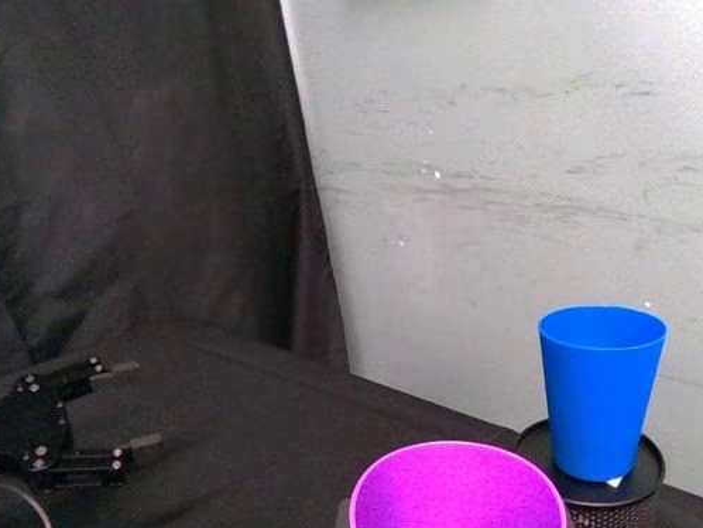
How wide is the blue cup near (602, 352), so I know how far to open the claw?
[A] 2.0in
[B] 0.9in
A
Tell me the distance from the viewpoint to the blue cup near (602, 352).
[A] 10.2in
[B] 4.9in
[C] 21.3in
A
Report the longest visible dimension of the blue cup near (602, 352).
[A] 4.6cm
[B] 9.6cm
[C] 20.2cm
B
